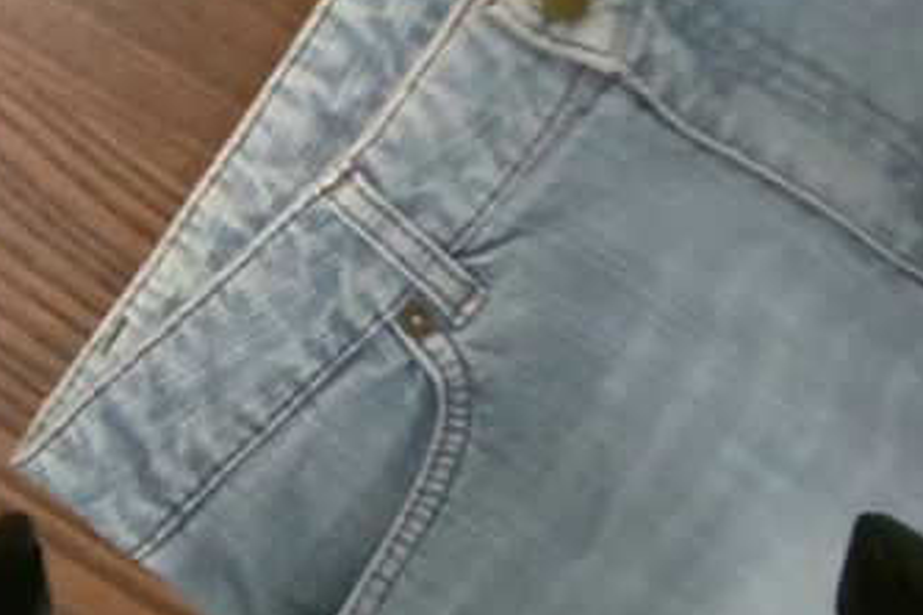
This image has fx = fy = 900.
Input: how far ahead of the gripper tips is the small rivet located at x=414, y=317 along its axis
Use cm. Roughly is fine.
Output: About 14 cm.
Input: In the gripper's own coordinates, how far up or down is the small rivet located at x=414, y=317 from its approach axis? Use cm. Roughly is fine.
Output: 6 cm down.
